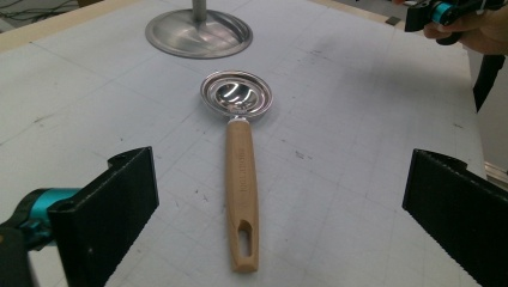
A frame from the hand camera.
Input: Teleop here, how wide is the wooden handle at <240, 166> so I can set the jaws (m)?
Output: 0.021
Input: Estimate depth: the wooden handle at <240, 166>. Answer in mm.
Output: 199
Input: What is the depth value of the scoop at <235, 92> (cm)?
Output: 27.3
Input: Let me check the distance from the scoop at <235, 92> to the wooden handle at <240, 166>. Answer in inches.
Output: 4.1
